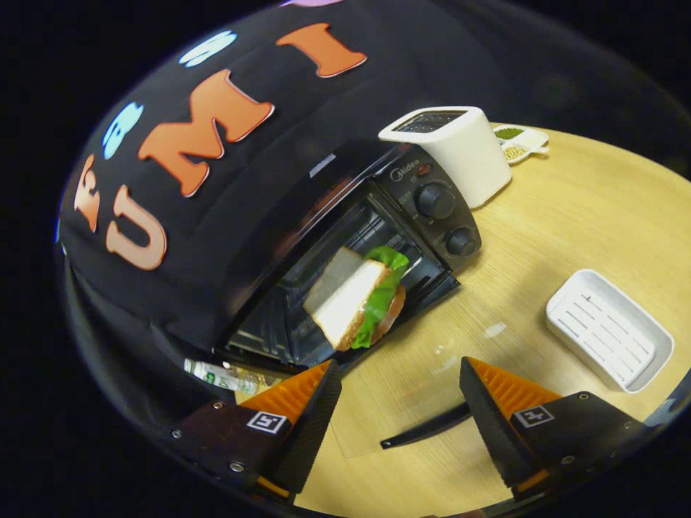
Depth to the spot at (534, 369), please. approximately 14.8 centimeters
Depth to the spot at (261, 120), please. approximately 48.3 centimeters
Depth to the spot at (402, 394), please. approximately 23.2 centimeters
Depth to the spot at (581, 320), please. approximately 11.6 centimeters
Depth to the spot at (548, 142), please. approximately 29.7 centimeters
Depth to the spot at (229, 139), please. approximately 48.9 centimeters
